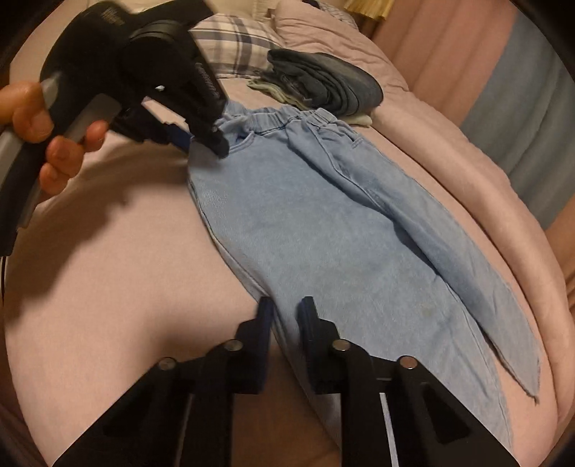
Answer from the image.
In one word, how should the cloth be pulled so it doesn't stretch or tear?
Gently
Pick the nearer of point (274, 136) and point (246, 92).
Point (274, 136).
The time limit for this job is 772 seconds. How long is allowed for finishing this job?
The job has a time limit of 772 seconds.
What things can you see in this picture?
Blue-grey garment, folded dark cloth, plaid fabric, pink bedding, black grippers, fingers
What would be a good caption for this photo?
Two black grippers work on a blue-grey garment spread over pink bedding.
